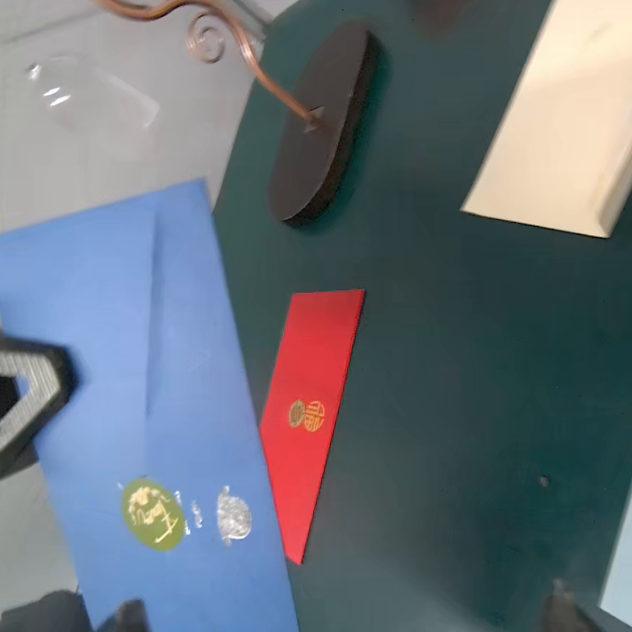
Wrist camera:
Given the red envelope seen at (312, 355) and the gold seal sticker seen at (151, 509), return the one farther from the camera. Farther: the red envelope
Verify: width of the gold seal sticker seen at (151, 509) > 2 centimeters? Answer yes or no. yes
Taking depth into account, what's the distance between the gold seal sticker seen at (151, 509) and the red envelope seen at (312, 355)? Best guess: 27.7 centimeters.
